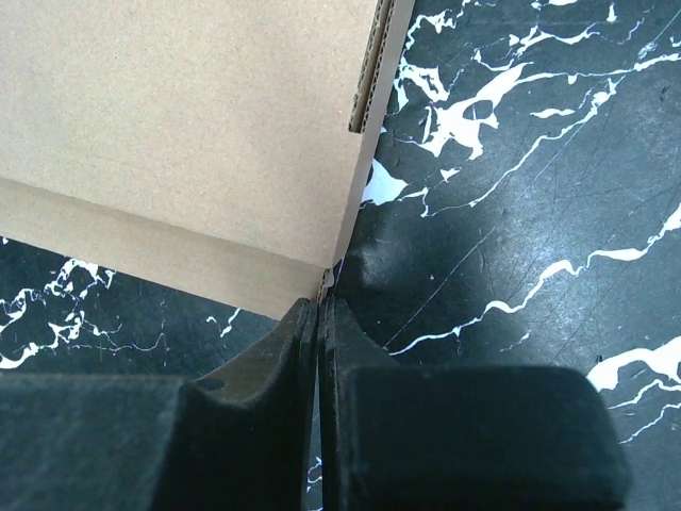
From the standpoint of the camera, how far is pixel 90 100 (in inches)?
4.88

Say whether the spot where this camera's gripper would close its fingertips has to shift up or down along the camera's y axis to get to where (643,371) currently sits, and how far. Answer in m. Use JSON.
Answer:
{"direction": "down", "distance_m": 0.019}

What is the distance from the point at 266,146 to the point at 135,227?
0.07 meters

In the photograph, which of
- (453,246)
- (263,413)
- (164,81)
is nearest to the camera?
(263,413)

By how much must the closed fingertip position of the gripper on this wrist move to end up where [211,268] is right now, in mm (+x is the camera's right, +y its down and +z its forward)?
(-42, -13, 10)

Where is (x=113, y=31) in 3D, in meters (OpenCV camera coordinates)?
(-0.068, -0.068, 0.123)

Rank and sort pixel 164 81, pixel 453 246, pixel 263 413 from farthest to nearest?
pixel 453 246 → pixel 164 81 → pixel 263 413

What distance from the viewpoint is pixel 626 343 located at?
13.3 centimetres

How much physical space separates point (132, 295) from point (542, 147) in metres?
0.17

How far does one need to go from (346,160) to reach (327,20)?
37mm

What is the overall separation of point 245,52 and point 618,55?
0.370 feet

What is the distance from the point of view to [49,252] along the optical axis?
194 mm

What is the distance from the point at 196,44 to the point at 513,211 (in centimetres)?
11.1

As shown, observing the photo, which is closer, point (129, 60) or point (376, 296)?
point (129, 60)

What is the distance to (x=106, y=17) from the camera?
0.12 m

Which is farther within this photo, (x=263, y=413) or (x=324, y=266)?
(x=324, y=266)

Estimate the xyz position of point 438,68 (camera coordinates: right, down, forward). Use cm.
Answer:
(3.3, -6.5, 14.1)

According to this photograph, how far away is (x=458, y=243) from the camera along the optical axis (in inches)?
5.70

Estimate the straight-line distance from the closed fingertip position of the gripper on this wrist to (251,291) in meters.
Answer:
0.03

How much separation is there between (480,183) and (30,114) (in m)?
0.14

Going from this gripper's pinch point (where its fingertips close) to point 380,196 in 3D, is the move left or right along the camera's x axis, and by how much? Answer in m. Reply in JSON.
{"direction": "right", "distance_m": 0.022}

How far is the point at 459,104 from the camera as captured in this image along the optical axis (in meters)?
0.14

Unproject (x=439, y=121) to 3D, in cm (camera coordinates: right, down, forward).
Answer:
(3.4, -4.7, 14.3)

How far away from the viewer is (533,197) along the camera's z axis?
13.7cm

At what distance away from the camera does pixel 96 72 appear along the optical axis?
123 mm

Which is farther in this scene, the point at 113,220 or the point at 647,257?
the point at 113,220

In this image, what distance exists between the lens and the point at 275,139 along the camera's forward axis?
0.12 metres
